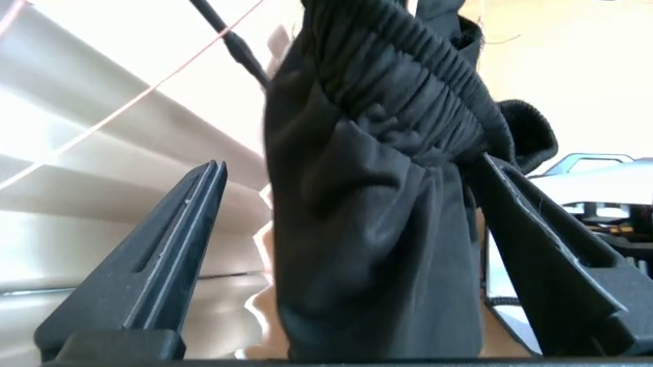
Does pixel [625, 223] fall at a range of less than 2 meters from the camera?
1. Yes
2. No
1

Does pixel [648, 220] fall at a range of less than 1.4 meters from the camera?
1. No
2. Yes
2

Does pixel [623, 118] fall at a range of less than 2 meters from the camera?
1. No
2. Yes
2

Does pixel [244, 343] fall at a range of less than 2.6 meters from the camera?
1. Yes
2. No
1

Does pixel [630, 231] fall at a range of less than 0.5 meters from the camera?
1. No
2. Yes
1

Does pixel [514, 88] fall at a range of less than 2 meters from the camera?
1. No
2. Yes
2

